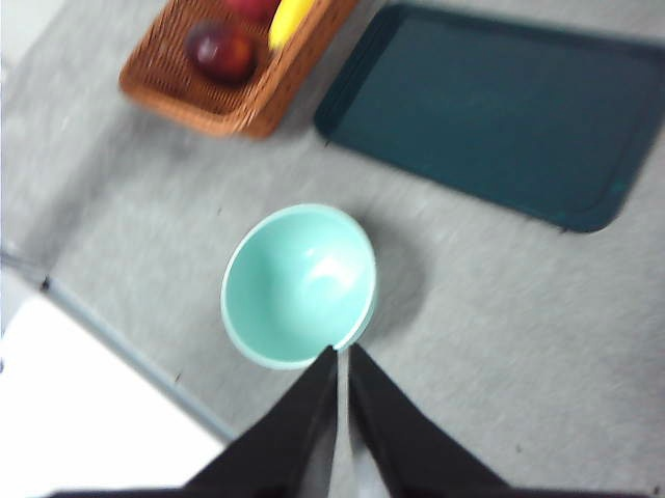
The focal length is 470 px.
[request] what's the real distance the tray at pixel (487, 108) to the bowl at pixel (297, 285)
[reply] Around 21.4 cm
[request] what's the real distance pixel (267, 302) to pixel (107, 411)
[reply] Around 18.5 cm
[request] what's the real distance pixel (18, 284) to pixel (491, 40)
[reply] Around 54.6 cm
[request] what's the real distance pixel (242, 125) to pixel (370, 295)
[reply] Around 18.9 cm
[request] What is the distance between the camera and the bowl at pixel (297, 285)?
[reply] Around 39.0 cm
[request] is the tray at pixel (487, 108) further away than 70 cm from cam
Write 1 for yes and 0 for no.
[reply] 0
